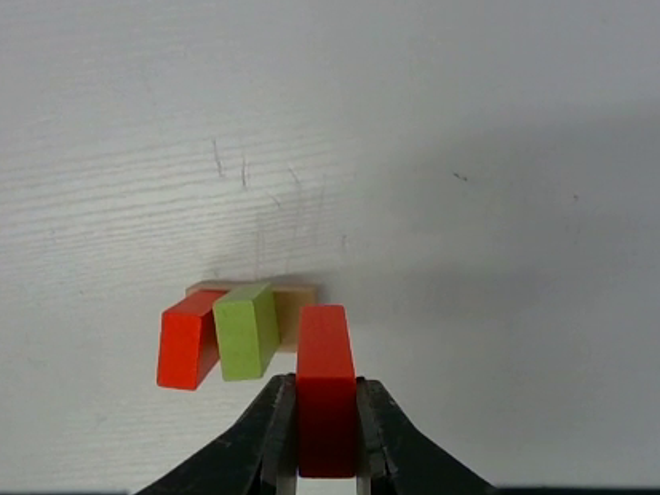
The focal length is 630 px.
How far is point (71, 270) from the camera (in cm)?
26.8
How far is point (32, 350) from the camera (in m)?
0.275
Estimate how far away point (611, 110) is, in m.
0.248
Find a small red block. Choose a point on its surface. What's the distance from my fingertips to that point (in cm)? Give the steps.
Where the fingertips would meet: pixel (325, 392), depth ~ 14.9 cm
Small red block: pixel (325, 371), depth ~ 14.2 cm
Forward = object depth - fingertip depth = 14.2 - 14.9 = -0.7 cm
Right of the fingertips ~ 0.0 cm
Down from the fingertips ~ -0.6 cm
Distance = sqrt(forward**2 + right**2 + down**2) = sqrt((-0.7)**2 + 0.0**2 + (-0.6)**2) = 0.9 cm
